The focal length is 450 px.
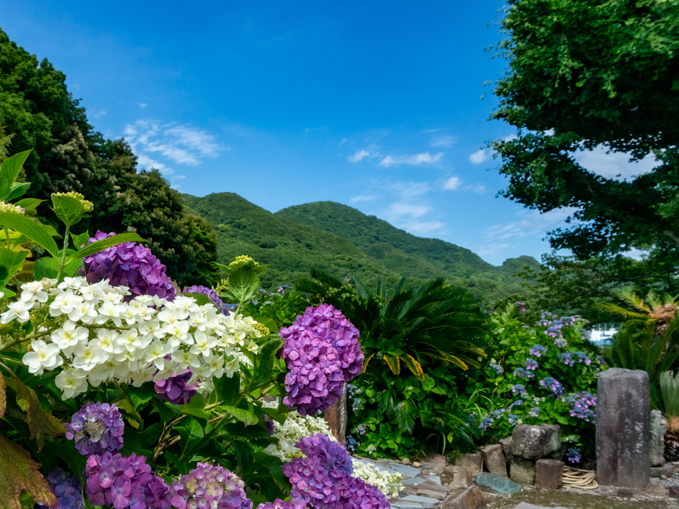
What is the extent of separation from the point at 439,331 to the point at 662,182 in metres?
10.6

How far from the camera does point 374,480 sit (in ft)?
6.06

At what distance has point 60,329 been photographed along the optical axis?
2.80 ft

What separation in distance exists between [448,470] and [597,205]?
1192cm

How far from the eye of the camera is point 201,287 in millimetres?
2285

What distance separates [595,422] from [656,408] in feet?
4.11

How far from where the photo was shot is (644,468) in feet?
13.5

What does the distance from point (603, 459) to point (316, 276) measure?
3.33 m

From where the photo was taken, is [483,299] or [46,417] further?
[483,299]

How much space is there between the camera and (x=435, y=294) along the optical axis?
15.9 feet

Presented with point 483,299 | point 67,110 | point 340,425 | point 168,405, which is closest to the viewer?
point 168,405

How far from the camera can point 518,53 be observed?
45.2 feet

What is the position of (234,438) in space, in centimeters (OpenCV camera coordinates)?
(-27, 48, 116)

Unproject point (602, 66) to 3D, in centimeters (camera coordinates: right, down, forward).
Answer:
(731, -523, 1238)

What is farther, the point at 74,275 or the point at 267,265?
the point at 267,265

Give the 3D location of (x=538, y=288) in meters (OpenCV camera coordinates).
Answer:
(6.55, 1.12, 14.63)

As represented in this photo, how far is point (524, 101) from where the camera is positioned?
46.5 ft

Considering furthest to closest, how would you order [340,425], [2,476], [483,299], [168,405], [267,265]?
1. [483,299]
2. [340,425]
3. [267,265]
4. [168,405]
5. [2,476]

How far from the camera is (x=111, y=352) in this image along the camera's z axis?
2.78 ft

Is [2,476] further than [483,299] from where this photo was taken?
No

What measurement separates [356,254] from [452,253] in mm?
17375

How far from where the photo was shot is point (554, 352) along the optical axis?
486 centimetres

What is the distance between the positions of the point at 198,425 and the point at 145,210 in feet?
60.4
